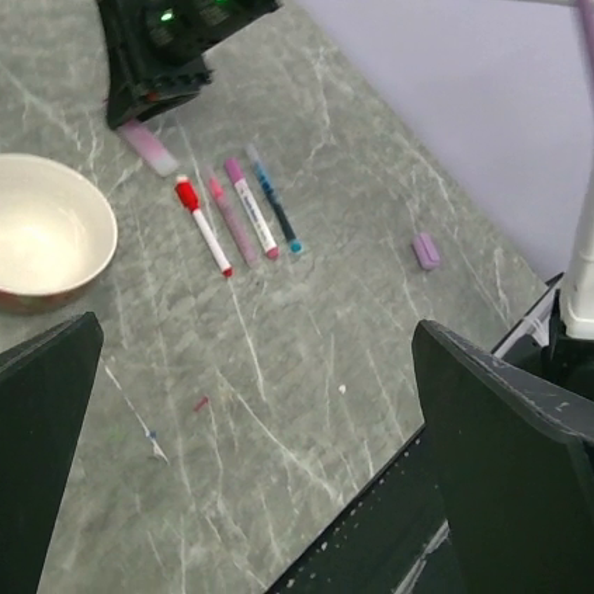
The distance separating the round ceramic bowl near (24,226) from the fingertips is 32 centimetres.
